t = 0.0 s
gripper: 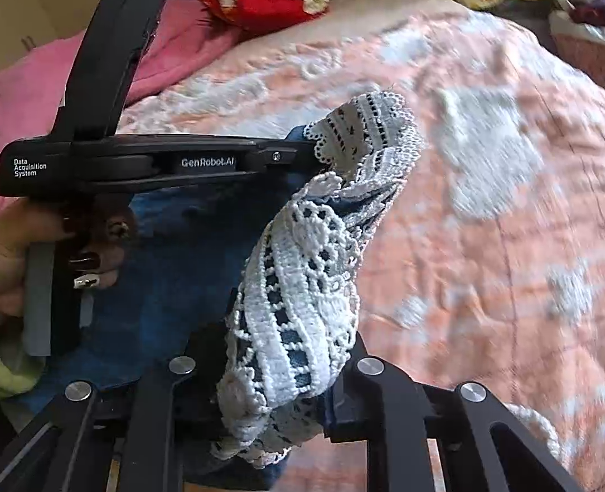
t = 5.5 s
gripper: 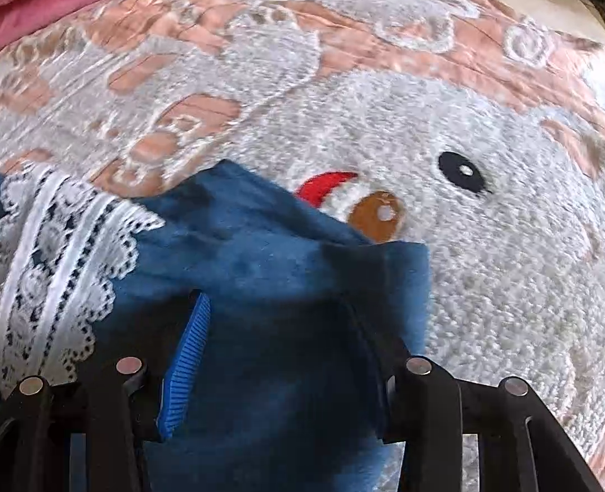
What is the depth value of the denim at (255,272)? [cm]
I'd estimate 11.9 centimeters.
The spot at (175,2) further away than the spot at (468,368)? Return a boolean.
True
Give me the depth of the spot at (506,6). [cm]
The spot at (506,6) sits about 33.8 centimeters away.
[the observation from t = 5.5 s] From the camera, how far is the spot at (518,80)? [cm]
I'd say 22.8 centimeters.
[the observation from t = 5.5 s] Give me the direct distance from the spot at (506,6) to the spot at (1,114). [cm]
About 64.2 centimeters apart.
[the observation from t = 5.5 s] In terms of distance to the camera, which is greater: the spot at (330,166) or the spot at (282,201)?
The spot at (330,166) is further.
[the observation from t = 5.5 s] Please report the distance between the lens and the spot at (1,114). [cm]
Somewhere near 21.3 centimeters.
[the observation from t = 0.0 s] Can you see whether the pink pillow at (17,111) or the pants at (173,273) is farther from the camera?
The pink pillow is further away.
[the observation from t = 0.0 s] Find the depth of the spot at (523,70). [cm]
It's roughly 28.8 centimeters from the lens.
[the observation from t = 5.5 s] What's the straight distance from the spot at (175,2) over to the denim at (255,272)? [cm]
About 34.7 centimeters apart.
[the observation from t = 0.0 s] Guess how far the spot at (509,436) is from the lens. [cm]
I'd say 5.6 centimeters.
